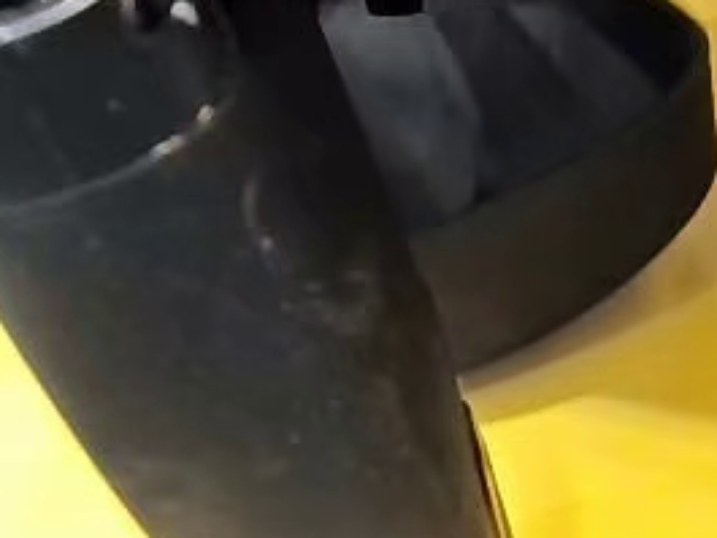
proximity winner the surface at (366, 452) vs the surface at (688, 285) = surface at (366, 452)
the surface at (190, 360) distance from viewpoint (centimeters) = 6.3
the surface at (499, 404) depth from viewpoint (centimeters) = 17.4
